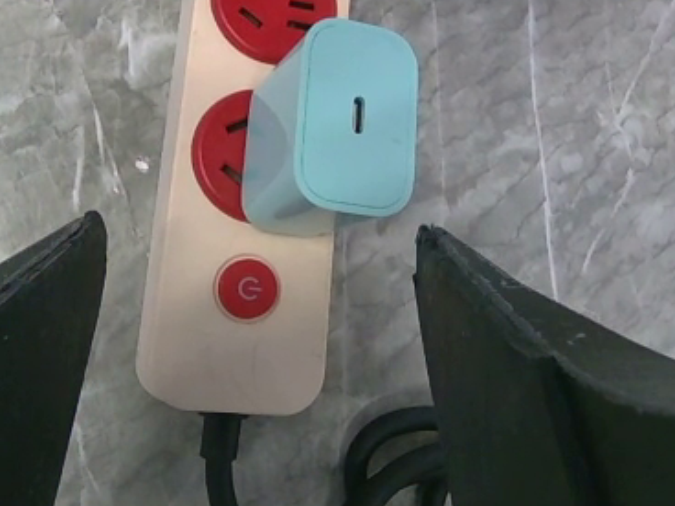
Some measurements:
The sideways direction that takes the gripper toward the teal charger is right.
The sideways direction that takes the gripper toward the beige power strip is left.
Toward the red switch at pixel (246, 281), the beige power strip must move in the image in this vertical direction: up.
Along the image's vertical axis, the teal charger is displaced from the red switch in this direction: up.
